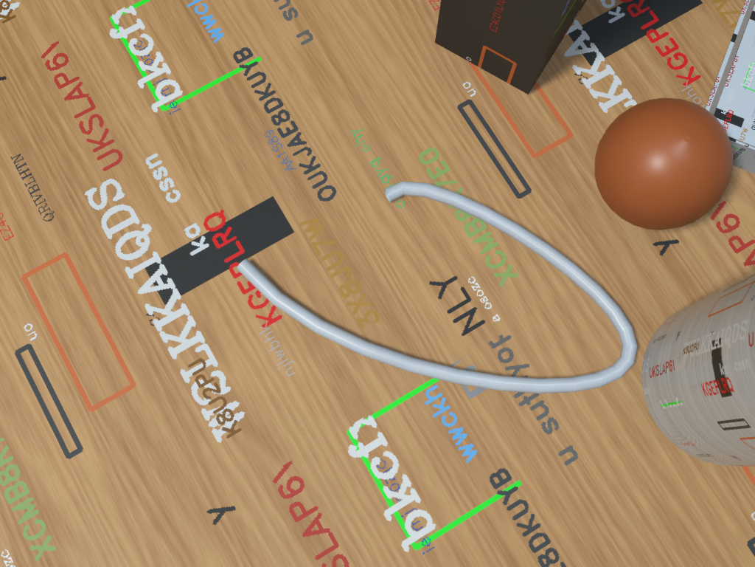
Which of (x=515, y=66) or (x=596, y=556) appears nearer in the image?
(x=596, y=556)

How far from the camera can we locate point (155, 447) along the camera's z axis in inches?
13.56

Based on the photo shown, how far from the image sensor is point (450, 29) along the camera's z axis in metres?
0.37

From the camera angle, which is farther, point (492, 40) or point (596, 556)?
point (492, 40)

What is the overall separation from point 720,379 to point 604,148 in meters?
0.12

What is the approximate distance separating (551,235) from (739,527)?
0.491 feet

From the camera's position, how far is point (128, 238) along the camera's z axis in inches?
14.38

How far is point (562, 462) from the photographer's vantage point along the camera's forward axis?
344 millimetres

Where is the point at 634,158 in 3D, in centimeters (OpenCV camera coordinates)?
(10.5, -5.1, 32.3)

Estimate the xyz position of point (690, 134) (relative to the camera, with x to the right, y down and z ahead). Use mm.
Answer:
(126, -60, 317)

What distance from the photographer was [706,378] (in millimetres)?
279

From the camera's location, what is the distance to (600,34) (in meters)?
0.39

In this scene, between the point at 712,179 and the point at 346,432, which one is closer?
the point at 712,179

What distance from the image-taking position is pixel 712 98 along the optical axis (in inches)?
15.01

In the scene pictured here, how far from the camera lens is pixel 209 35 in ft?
1.27

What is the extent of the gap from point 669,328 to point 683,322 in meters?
0.02

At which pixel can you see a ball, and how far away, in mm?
(663, 163), 318 mm

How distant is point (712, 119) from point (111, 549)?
1.014 feet
